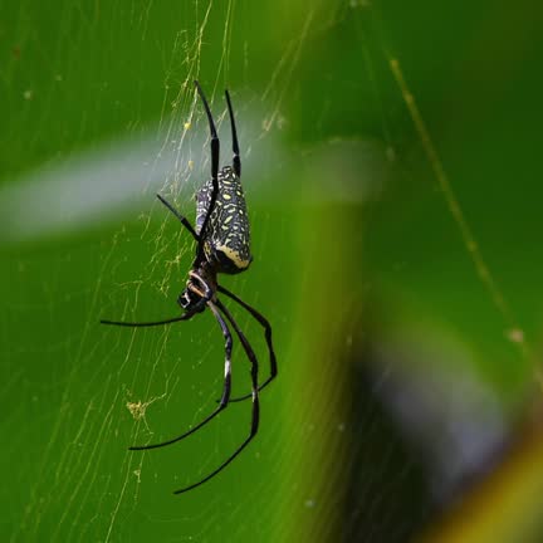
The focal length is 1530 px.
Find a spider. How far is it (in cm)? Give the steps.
Location: (202, 278)
Edges: (218, 470), (225, 89)
Size in pixels = sqrt((225 - 218)^2 + (470 - 89)^2) = 381 px
True size ≈ 11.0 cm
Distance = focal length * true size / size in pixels = 1530 * 11.0 / 381 = 44.2 cm
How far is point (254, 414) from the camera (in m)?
0.462
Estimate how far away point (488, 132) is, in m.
0.510
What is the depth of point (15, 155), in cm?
34.6
